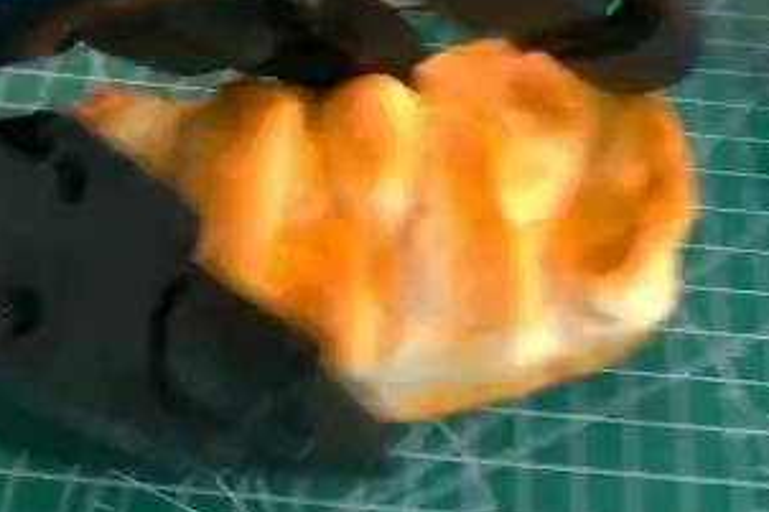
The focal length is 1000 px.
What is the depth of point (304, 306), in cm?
15.9
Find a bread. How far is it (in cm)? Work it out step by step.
Location: (474, 227)
Opposite edges: (376, 78), (420, 417)
Size in the image = √((420 - 376)² + (417 - 78)²) = 342 px
True size ≈ 5.9 cm
Depth = focal length × true size / size in the image = 1000 × 5.9 / 342 = 17.3 cm
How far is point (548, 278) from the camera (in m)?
0.165
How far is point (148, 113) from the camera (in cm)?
17.1
